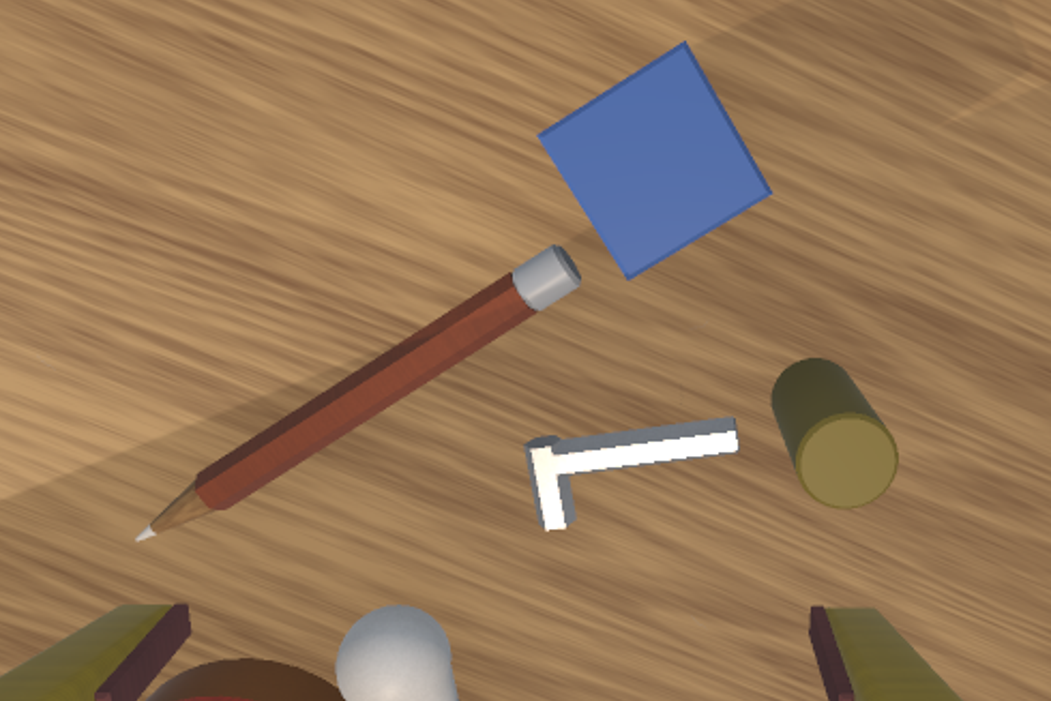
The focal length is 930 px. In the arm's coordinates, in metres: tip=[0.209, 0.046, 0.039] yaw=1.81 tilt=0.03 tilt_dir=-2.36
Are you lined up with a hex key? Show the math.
Hex key: at (616, 455)
Where the gripper would land: (561, 423)
Offset right in the image ≈ 0.012 m
Offset up in the image ≈ -0.004 m
Image right, in the arm's axes = (cos(yaw), sin(yaw)) = (cos(1.81), sin(1.81)) = (-0.237, 0.972)
Image up, in the arm's axes = (-sin(yaw), cos(yaw)) = (-0.972, -0.237)
Move = offset right * image right + offset up * image up = 0.012 * (-0.237, 0.972) + (-0.004) * (-0.972, -0.237) = (0.001, 0.013) m
Goal = tip + move = (0.209, 0.046) + (0.001, 0.013) = (0.210, 0.059) m
Length of the move = sqrt(0.001^2 + 0.013^2) = 0.013 m
Lined up (within 0.02 m)? 0.013 < 0.02, so yes
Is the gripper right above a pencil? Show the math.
Pencil: at (374, 386)
Where the gripper would land: (561, 423)
Offset right in the image ≈ -0.038 m
Offset up in the image ≈ 0.011 m
Image right, in the arm's axes = (cos(yaw), sin(yaw)) = (cos(1.81), sin(1.81)) = (-0.237, 0.972)
Image up, in the arm's axes = (-sin(yaw), cos(yaw)) = (-0.972, -0.237)
Move = offset right * image right + offset up * image up = -0.038 * (-0.237, 0.972) + 0.011 * (-0.972, -0.237) = (-0.002, -0.040) m
Goal = tip + move = (0.209, 0.046) + (-0.002, -0.040) = (0.207, 0.006) m
Length of the move = sqrt((-0.002)^2 + (-0.040)^2) = 0.040 m
Lined up (within 0.02 m)? 0.040 >= 0.02, so no
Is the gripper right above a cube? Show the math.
Cube: at (655, 161)
Where the gripper would land: (561, 423)
Offset right in the image ≈ 0.021 m
Offset up in the image ≈ 0.060 m
Image right, in the arm's axes = (cos(yaw), sin(yaw)) = (cos(1.81), sin(1.81)) = (-0.237, 0.972)
Image up, in the arm's axes = (-sin(yaw), cos(yaw)) = (-0.972, -0.237)
Move = offset right * image right + offset up * image up = 0.021 * (-0.237, 0.972) + 0.060 * (-0.972, -0.237) = (-0.063, 0.006) m
Goal = tip + move = (0.209, 0.046) + (-0.063, 0.006) = (0.146, 0.052) m
Length of the move = sqrt((-0.063)^2 + 0.006^2) = 0.063 m
Lined up (within 0.02 m)? 0.063 >= 0.02, so no
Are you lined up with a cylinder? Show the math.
Cylinder: at (833, 434)
Where the gripper would land: (561, 423)
Offset right in the image ≈ 0.054 m
Offset up in the image ≈ 0.013 m
Image right, in the arm's axes = (cos(yaw), sin(yaw)) = (cos(1.81), sin(1.81)) = (-0.237, 0.972)
Image up, in the arm's axes = (-sin(yaw), cos(yaw)) = (-0.972, -0.237)
Move = offset right * image right + offset up * image up = 0.054 * (-0.237, 0.972) + 0.013 * (-0.972, -0.237) = (-0.025, 0.049) m
Goal = tip + move = (0.209, 0.046) + (-0.025, 0.049) = (0.184, 0.095) m
Length of the move = sqrt((-0.025)^2 + 0.049^2) = 0.055 m
Lined up (within 0.02 m)? 0.055 >= 0.02, so no
